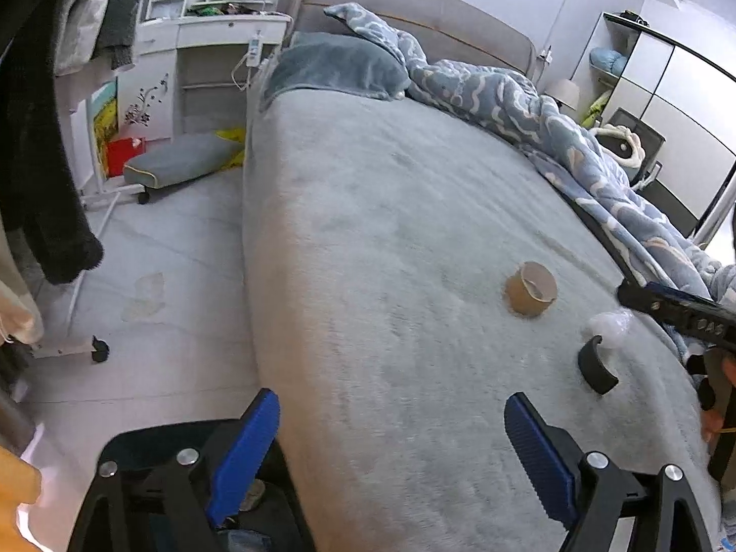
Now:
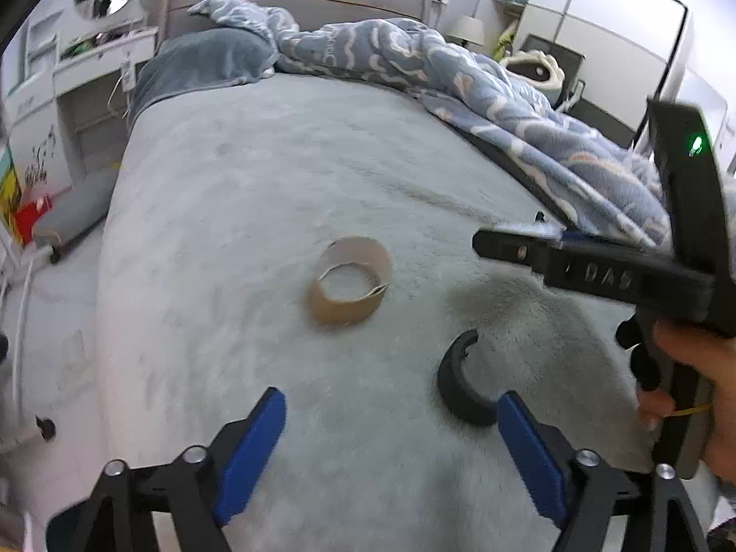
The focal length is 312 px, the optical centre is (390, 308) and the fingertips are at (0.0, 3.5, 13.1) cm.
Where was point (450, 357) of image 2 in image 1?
[590, 348]
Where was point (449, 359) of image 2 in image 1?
[590, 349]
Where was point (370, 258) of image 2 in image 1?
[541, 280]
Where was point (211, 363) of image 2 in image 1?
[452, 315]
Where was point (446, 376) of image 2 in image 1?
[587, 358]
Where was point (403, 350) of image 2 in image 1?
[560, 339]
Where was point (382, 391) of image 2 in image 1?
[552, 358]
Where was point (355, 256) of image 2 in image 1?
[533, 275]
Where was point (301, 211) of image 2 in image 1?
[484, 232]
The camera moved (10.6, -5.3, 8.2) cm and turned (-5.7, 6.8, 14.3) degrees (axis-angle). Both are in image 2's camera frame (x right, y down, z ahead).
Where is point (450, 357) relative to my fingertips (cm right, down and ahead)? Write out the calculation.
Match in image 1: (590, 348)
Lens distortion: too large to triangulate
Depth ≈ 14.7 cm
Right of the camera = (x - centre x) × depth / focal length = (450 - 390) × 14.7 / 312 = 2.8 cm
Down from the camera = (y - centre y) × depth / focal length = (357 - 308) × 14.7 / 312 = 2.3 cm
Offset = (right, down, depth) - fingertips = (2.8, 2.3, 14.7) - (0.0, 3.5, 13.1) = (2.8, -1.2, 1.6) cm
Between the fingers? no
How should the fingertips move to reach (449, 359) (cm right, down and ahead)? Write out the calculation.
Match in image 1: (590, 349)
Lens distortion: too large to triangulate
Depth ≈ 14.8 cm
Right of the camera = (x - centre x) × depth / focal length = (449 - 390) × 14.8 / 312 = 2.8 cm
Down from the camera = (y - centre y) × depth / focal length = (359 - 308) × 14.8 / 312 = 2.4 cm
Offset = (right, down, depth) - fingertips = (2.8, 2.4, 14.8) - (0.0, 3.5, 13.1) = (2.8, -1.1, 1.7) cm
Between the fingers? no
